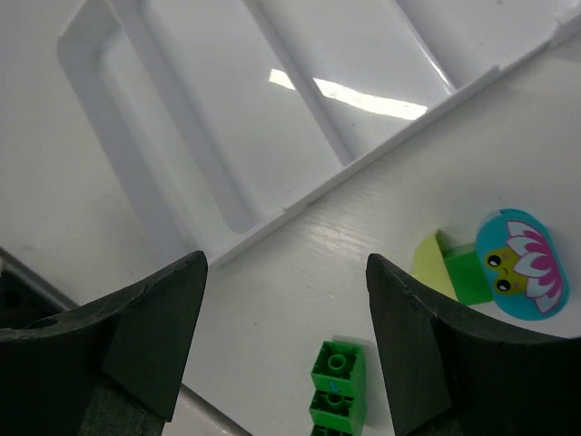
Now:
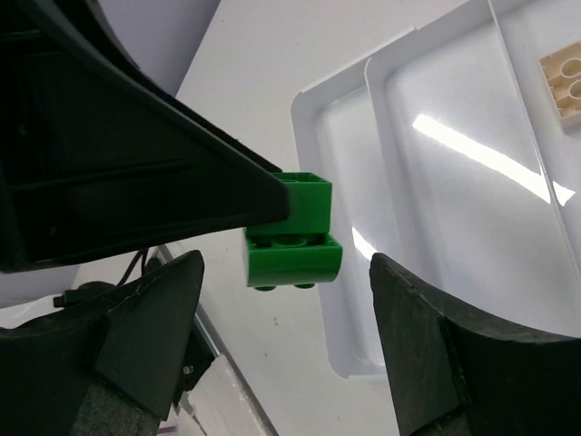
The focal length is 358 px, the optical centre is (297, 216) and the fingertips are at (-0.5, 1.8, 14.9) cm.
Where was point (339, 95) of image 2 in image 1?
[105, 34]
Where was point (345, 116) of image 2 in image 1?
[117, 55]
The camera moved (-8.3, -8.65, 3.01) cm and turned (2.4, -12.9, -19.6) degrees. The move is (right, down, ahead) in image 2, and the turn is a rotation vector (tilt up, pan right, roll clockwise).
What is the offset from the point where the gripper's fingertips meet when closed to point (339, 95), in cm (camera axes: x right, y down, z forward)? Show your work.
Match in image 1: (105, 34)
Lens distortion: small
With the camera's turn undone = (105, 34) rotated by (-2.4, 12.9, 19.6) degrees = (261, 28)
Disparity in x = 261 - 339 = -78 px
Pixels from centre = 261 - 297 = -36 px
Depth = (focal length · move right - pixels from centre · move ahead) / disparity = (358 · (-8.3) - (-36) · 3.01) / (-78) = (-2971.4 - (-108.36)) / (-78) = -2863.04 / (-78) = 36.7 cm
Right of the camera = (x - centre x) · depth / focal length = (339 - 297) · 36.7 / 358 = 4.3 cm
Down from the camera = (y - centre y) · depth / focal length = (95 - 216) · 36.7 / 358 = -12.4 cm
Offset = (right, down, depth) - fingertips = (4.3, -12.4, 36.7) - (-0.5, 1.8, 14.9) = (4.8, -14.2, 21.8) cm
Would closing now pinch that exact spot? no
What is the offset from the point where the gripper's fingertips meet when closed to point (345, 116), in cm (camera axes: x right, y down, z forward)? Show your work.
Match in image 1: (117, 55)
Lens distortion: small
With the camera's turn undone = (117, 55) rotated by (-2.4, 12.9, 19.6) degrees = (265, 48)
Disparity in x = 265 - 345 = -80 px
Pixels from centre = 265 - 297 = -32 px
Depth = (focal length · move right - pixels from centre · move ahead) / disparity = (358 · (-8.3) - (-32) · 3.01) / (-80) = (-2971.4 - (-96.32)) / (-80) = -2875.08 / (-80) = 35.9 cm
Right of the camera = (x - centre x) · depth / focal length = (345 - 297) · 35.9 / 358 = 4.8 cm
Down from the camera = (y - centre y) · depth / focal length = (116 - 216) · 35.9 / 358 = -10.0 cm
Offset = (right, down, depth) - fingertips = (4.8, -10.0, 35.9) - (-0.5, 1.8, 14.9) = (5.3, -11.8, 21.0) cm
Would closing now pinch that exact spot? no
